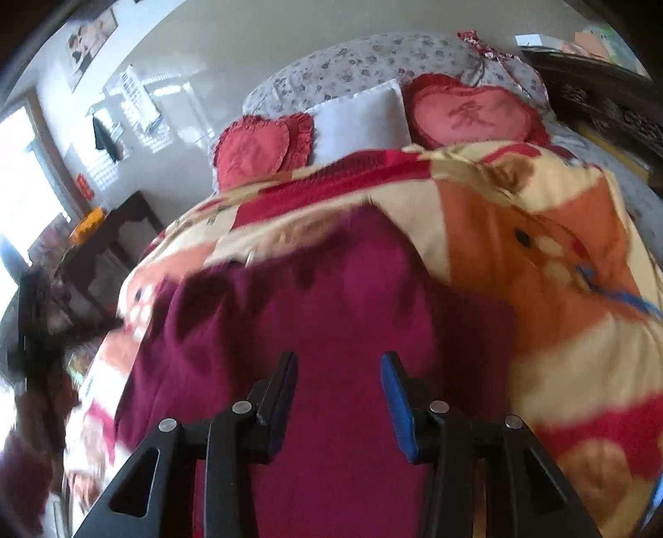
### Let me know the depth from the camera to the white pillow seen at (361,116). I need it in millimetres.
It's 581 mm away.

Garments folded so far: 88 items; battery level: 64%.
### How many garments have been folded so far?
88 items

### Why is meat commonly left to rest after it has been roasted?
Resting allows the juices to redistribute, so the meat stays moist when it is carved.

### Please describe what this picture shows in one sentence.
A maroon cloth or garment lies on a bed covered with a colourful patterned blanket, with several pillows at the head of the bed and black gripper jaws in the foreground.

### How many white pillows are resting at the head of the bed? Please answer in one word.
One

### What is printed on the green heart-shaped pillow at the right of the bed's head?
That heart-shaped pillow is red and pink rather than green, and it bears a darker red design.

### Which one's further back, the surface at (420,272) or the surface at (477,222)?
The surface at (477,222), it's more distant.

